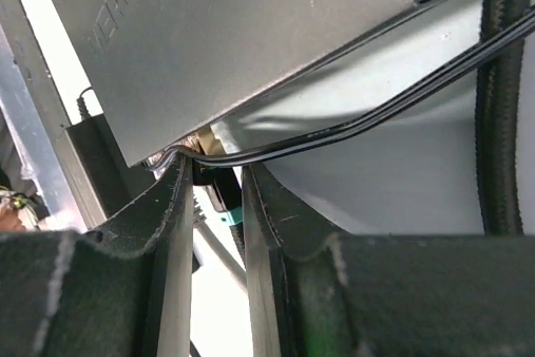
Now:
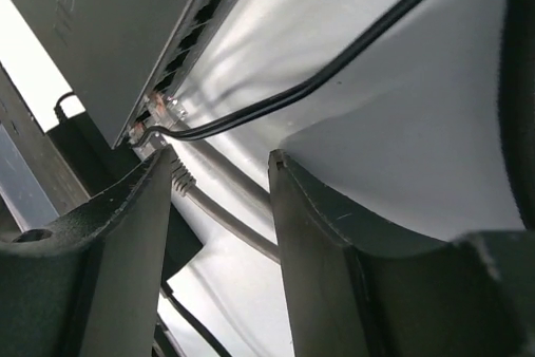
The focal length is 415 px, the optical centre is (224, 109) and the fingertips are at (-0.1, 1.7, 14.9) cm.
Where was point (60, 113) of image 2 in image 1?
[82, 106]
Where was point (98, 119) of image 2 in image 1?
[118, 136]
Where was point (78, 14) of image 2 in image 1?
[116, 44]
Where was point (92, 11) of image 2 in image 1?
[132, 54]
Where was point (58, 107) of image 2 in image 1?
[81, 98]
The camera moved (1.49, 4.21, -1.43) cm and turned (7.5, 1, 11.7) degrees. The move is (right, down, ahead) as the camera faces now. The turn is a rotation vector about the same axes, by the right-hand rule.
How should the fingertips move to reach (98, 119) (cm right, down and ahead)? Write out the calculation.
Same point in image 1: (118, 136)
Lens distortion: small
Corrected for the turn = (118, 136) rotated by (-7.5, -1, -11.7) degrees = (122, 214)
Parallax in y = 214 - 119 = 95 px
Pixels from centre = 214 - 109 = 105 px
Depth = (focal length × move down - pixels from centre × move ahead) / parallax = (415 × 4.21 - 105 × (-1.43)) / 95 = (1747.15 - (-150.15)) / 95 = 1897.3 / 95 = 20.0 cm
Right of the camera = (x - centre x) × depth / focal length = (98 - 224) × 20.0 / 415 = -6.1 cm
Down from the camera = (y - centre y) × depth / focal length = (119 - 109) × 20.0 / 415 = 0.5 cm
Offset = (right, down, depth) - fingertips = (-6.1, 0.5, 20.0) - (-0.1, 1.7, 14.9) = (-6.0, -1.2, 5.1) cm
Between the fingers? no
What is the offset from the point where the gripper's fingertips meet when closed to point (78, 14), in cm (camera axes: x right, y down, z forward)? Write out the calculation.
Same point in image 1: (116, 44)
Lens distortion: small
Corrected for the turn = (116, 44) rotated by (-7.5, -1, -11.7) degrees = (104, 122)
Parallax in y = 122 - 14 = 108 px
Pixels from centre = 122 - 109 = 13 px
Depth = (focal length × move down - pixels from centre × move ahead) / parallax = (415 × 4.21 - 13 × (-1.43)) / 108 = (1747.15 - (-18.59)) / 108 = 1765.74 / 108 = 16.3 cm
Right of the camera = (x - centre x) × depth / focal length = (78 - 224) × 16.3 / 415 = -5.7 cm
Down from the camera = (y - centre y) × depth / focal length = (14 - 109) × 16.3 / 415 = -3.7 cm
Offset = (right, down, depth) - fingertips = (-5.7, -3.7, 16.3) - (-0.1, 1.7, 14.9) = (-5.6, -5.4, 1.4) cm
Between the fingers? no
